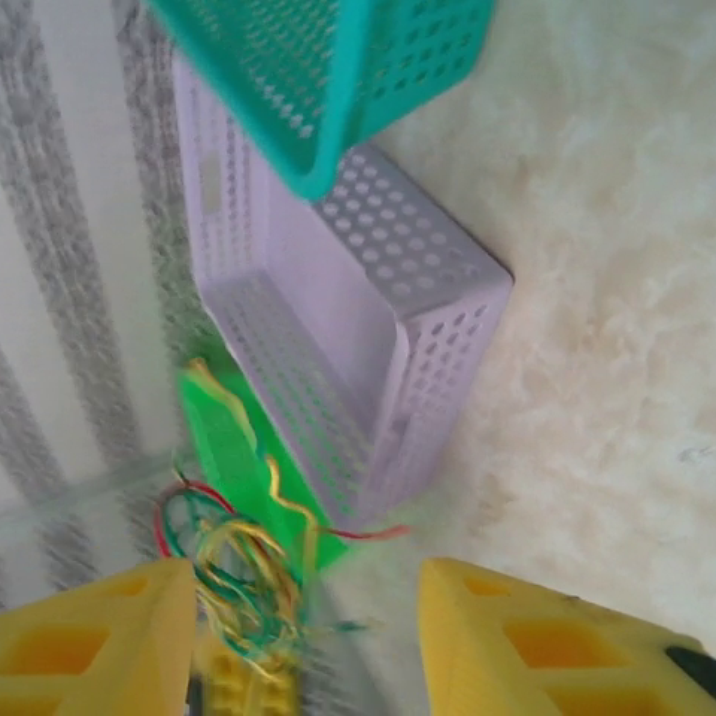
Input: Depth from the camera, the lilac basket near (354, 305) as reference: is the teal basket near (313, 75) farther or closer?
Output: Closer.
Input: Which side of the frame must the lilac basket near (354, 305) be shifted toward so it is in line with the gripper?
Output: Left.
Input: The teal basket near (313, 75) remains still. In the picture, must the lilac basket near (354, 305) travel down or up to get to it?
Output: Up.
